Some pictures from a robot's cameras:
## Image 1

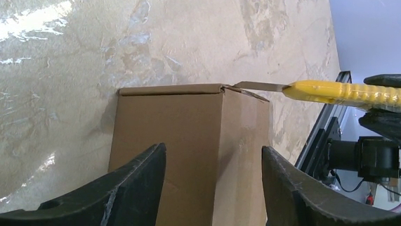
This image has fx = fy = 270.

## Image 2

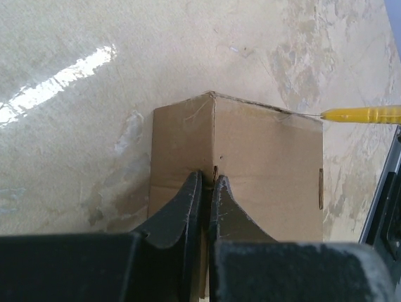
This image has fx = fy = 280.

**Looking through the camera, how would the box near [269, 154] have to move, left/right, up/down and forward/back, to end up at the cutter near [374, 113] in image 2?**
right: 50 mm, up: 23 mm, back: 27 mm

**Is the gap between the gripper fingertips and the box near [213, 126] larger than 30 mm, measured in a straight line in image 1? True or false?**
false

